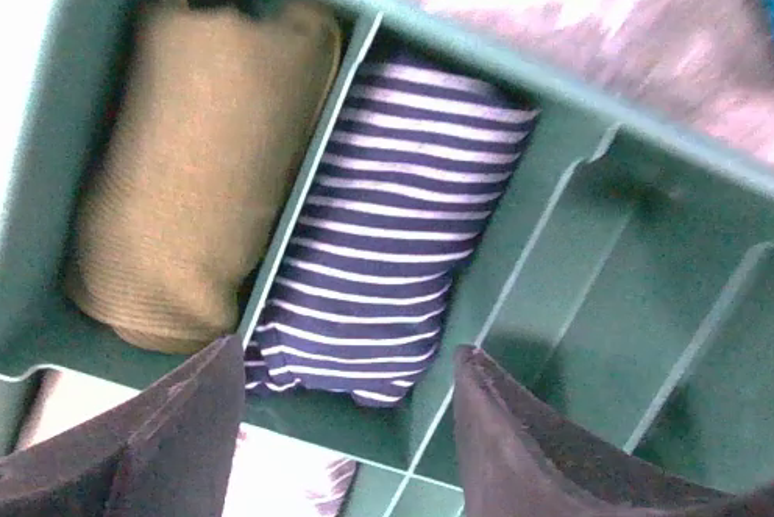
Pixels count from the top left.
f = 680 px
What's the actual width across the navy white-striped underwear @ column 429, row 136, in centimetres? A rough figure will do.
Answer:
5 cm
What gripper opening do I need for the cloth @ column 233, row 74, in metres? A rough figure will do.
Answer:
0.05 m
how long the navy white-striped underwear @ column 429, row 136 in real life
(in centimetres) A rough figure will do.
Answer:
10 cm
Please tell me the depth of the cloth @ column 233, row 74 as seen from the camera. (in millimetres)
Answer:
162 mm
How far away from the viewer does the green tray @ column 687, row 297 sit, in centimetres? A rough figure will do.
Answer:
20 cm
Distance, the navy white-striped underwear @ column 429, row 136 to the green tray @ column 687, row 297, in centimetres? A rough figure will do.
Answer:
9 cm
